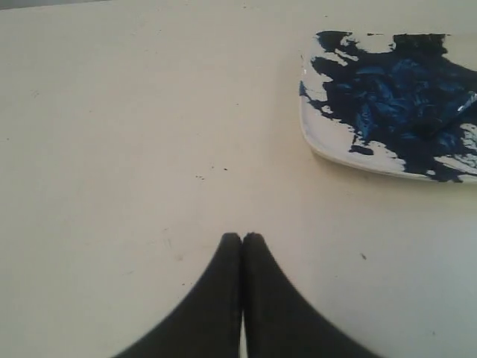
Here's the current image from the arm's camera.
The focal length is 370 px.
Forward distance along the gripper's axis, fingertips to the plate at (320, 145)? 18.9 cm along the approach axis.
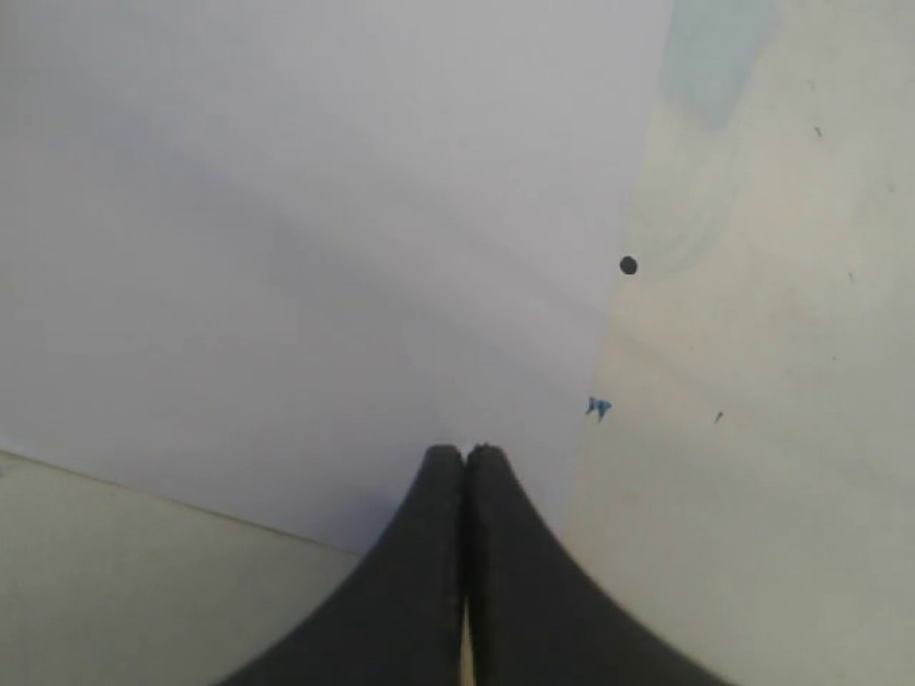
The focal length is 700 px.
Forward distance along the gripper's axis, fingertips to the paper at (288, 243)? 2.4 cm along the approach axis.
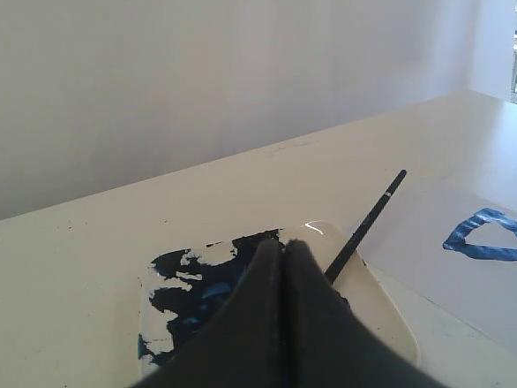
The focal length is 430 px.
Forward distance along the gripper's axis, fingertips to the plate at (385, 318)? 23.2 cm along the approach axis.
